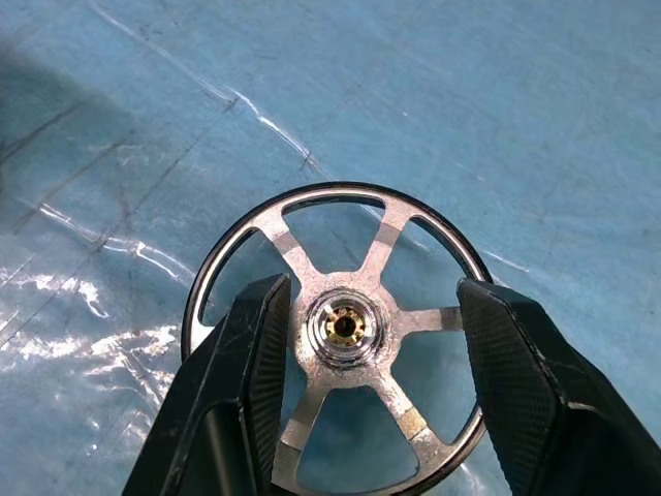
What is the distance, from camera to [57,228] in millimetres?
129

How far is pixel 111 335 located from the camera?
0.119 meters

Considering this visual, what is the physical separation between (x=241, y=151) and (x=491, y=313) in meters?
0.103

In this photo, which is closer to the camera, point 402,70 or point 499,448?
point 499,448

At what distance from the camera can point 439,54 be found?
17.9cm

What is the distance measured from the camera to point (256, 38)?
0.168 m

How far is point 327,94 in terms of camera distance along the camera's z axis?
0.532 ft

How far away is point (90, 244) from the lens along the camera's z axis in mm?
128

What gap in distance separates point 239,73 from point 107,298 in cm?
9.7

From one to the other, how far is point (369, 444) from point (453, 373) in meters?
0.032

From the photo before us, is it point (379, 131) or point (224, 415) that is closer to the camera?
point (224, 415)

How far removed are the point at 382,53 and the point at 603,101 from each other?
0.103m

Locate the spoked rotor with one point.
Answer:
[309,259]

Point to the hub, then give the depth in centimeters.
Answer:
(345, 327), 9.9 centimeters

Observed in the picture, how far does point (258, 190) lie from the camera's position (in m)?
0.141

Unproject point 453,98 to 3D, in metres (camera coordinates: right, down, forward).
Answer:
(0.054, -0.063, 0.171)

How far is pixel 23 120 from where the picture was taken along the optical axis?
0.464 feet

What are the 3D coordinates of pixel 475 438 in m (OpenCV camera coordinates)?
(0.038, 0.048, 0.102)

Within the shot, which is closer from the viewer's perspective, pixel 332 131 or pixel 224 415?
pixel 224 415
